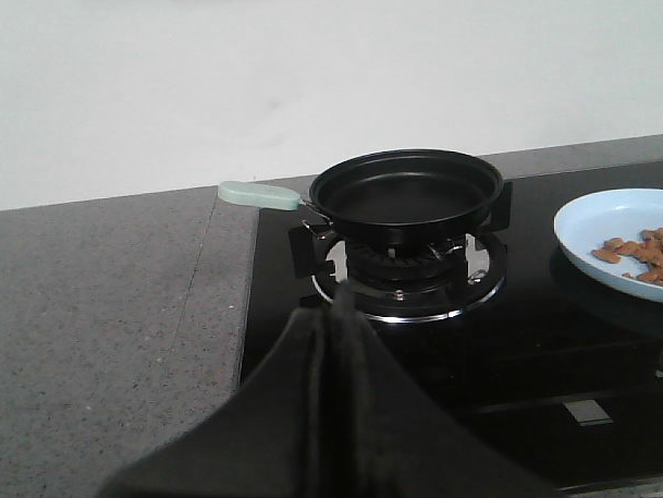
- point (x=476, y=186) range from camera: 19 inches
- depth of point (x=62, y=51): 25 inches
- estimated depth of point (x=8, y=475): 14 inches
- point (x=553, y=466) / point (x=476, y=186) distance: 10 inches
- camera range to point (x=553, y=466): 12 inches
